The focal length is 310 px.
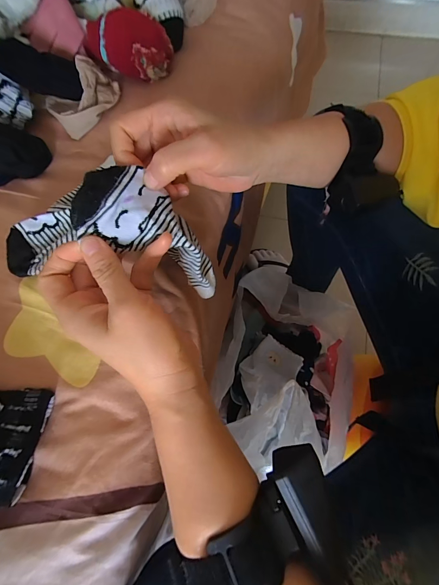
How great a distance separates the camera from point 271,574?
18.3 cm

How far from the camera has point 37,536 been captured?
0.22 meters

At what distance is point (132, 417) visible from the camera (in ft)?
0.84

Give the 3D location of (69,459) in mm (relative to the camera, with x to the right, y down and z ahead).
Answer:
(-113, 123, 234)

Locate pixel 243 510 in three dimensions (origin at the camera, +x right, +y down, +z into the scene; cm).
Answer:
(1.4, 12.7, 19.0)

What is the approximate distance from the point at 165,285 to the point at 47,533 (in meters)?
0.20

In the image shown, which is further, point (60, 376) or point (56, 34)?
point (56, 34)

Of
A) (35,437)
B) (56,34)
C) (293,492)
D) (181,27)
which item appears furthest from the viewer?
(181,27)

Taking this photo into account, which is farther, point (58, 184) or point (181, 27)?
point (181, 27)

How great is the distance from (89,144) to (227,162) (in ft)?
0.73

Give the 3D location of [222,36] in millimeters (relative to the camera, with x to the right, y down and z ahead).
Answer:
(3, -363, 408)

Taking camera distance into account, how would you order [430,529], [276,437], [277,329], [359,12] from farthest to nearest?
[359,12] > [277,329] > [276,437] > [430,529]

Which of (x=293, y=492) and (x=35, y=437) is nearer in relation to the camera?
(x=293, y=492)

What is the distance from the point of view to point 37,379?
0.827 ft

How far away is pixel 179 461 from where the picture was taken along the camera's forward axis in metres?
0.19

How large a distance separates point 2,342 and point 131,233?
0.522 feet

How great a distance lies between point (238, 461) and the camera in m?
0.21

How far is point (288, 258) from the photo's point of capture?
0.79 metres

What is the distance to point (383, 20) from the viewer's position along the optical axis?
113.8 centimetres

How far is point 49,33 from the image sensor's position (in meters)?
0.34

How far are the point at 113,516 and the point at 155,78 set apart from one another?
45.8 centimetres

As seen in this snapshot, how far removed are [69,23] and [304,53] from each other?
0.54 meters

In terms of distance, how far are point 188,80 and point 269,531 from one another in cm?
46.5
